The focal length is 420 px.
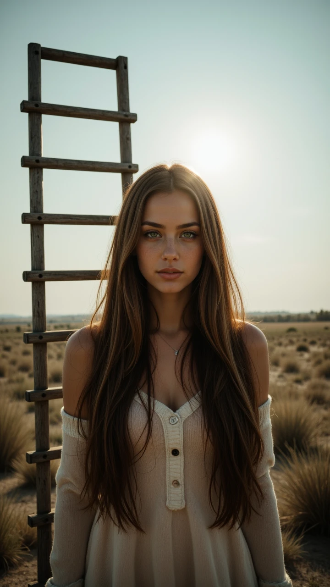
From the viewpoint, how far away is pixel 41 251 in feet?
10.0

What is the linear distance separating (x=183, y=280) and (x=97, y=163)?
173 centimetres

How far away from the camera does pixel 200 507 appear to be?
187cm

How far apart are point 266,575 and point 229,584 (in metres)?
0.19

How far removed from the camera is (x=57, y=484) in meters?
2.01

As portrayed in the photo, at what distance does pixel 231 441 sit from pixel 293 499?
10.4 ft

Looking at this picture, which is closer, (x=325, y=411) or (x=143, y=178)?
(x=143, y=178)

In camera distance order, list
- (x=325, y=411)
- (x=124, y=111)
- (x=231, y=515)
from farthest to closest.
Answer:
(x=325, y=411) → (x=124, y=111) → (x=231, y=515)

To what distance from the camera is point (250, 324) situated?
2.11m

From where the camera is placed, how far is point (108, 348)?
2021mm

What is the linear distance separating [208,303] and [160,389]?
1.61ft

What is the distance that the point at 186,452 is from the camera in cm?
183

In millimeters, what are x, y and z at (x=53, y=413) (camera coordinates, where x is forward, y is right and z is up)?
(8586, -2255, -2431)

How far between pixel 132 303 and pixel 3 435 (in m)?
5.15

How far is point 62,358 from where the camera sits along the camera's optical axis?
17875mm

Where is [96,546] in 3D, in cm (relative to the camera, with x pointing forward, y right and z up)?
(192, -31, -115)

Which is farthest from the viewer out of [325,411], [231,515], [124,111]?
[325,411]

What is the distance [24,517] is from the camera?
14.5ft

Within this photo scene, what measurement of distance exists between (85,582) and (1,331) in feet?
169

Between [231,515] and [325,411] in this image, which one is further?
[325,411]

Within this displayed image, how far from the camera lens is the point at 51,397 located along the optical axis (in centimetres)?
306

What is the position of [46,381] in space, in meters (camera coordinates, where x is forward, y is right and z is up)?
(3.15, -0.88, -0.65)
